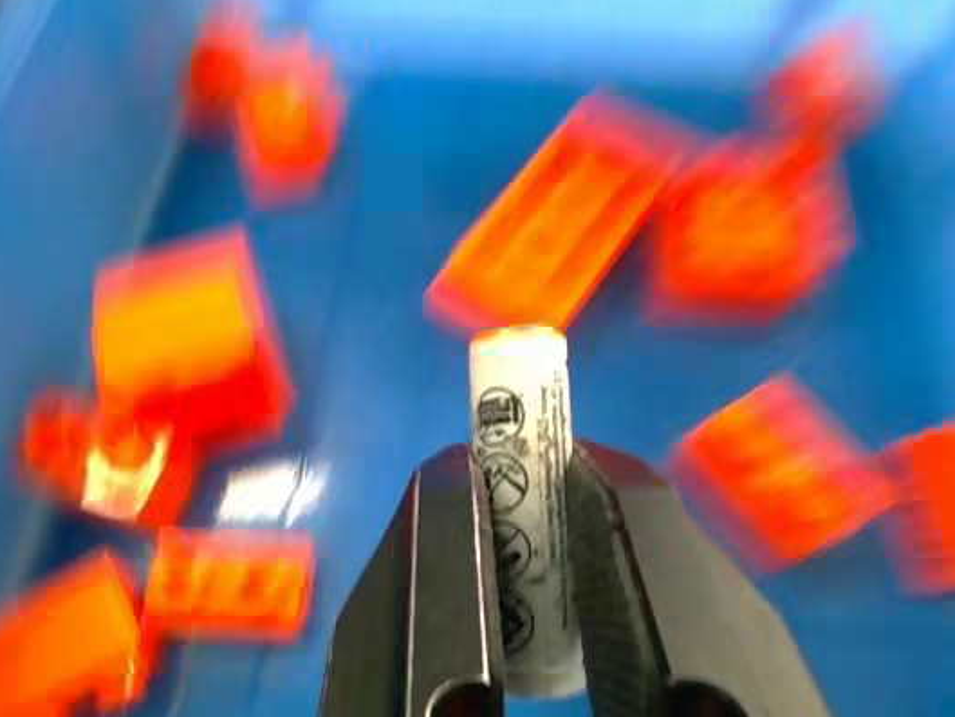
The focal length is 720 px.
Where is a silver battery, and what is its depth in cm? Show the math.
Position in the image: (520, 452)
Opposite edges: (516, 328), (535, 696)
Span in the image = √((535 − 516)² + (696 − 328)²) = 368 px
Physical span ≈ 4.9 cm
Distance = focal length × physical span / span in the image = 720 × 4.9 / 368 = 9.6 cm
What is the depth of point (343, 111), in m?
0.225
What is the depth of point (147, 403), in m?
0.156
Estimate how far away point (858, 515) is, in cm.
15.4
